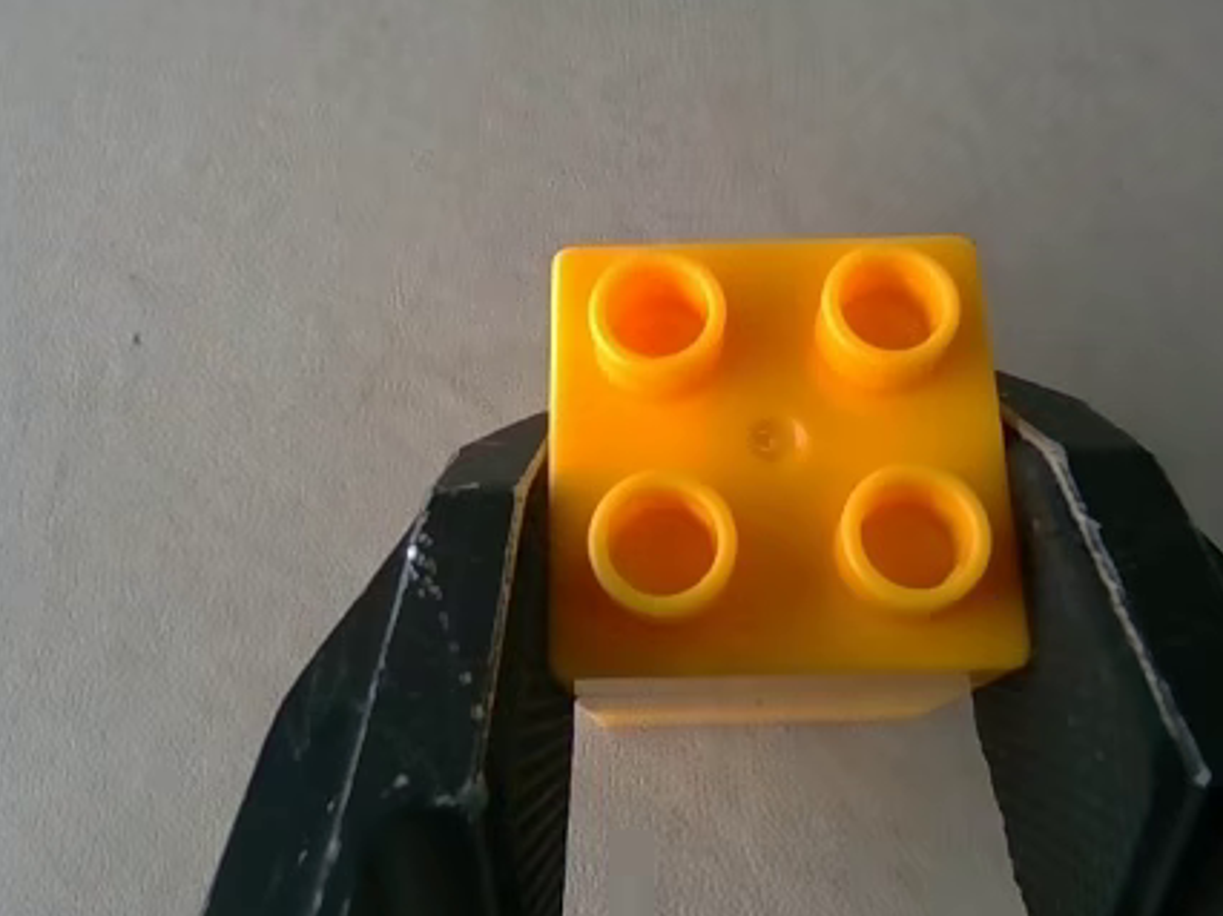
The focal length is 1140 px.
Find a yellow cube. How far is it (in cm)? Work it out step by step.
Position in the image: (767, 475)
Edge pixels: (550, 489), (1006, 472)
Size in the image = √((1006 − 550)² + (489 − 472)²) = 456 px
Actual size ≈ 3.2 cm
Depth = focal length × actual size / size in the image = 1140 × 3.2 / 456 = 8.0 cm
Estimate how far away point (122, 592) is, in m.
0.128
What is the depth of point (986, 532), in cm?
7.4
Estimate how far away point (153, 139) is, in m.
0.150
